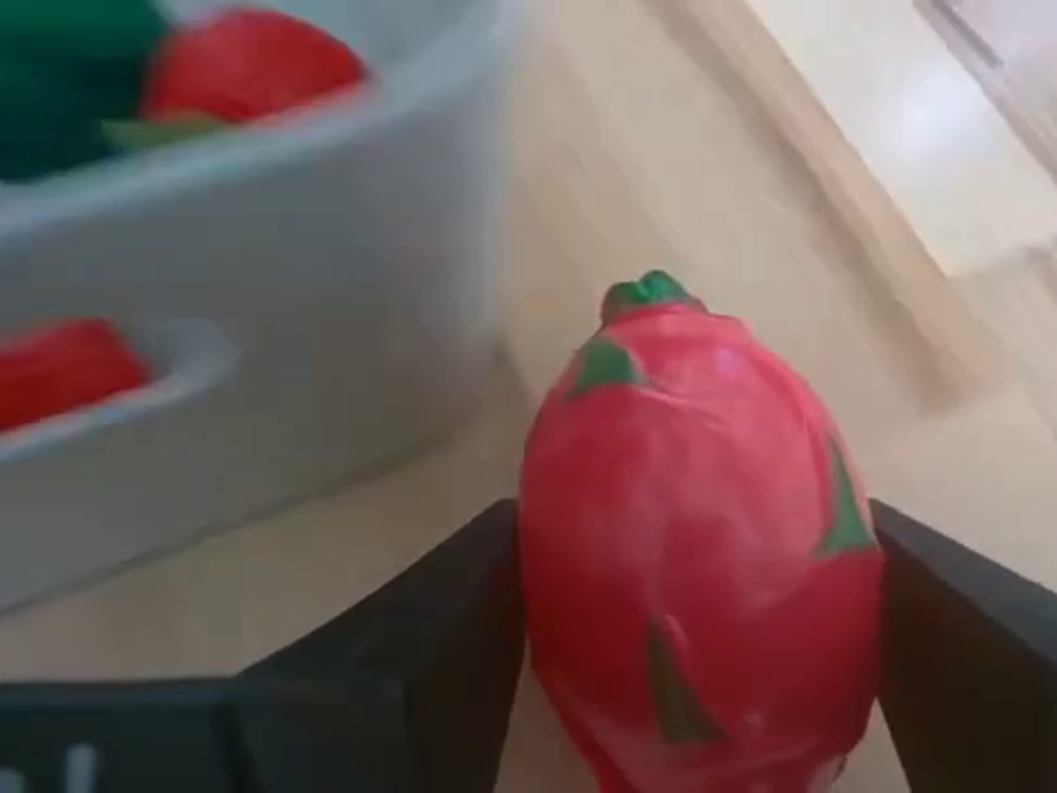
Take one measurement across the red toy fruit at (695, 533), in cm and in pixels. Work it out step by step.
True span ≈ 4.2 cm
Endpoints: (520, 533), (870, 533)
Span in the image = 870 - 520 = 350 px
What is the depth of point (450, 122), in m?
0.06
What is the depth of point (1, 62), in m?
0.11
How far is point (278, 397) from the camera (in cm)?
8.7
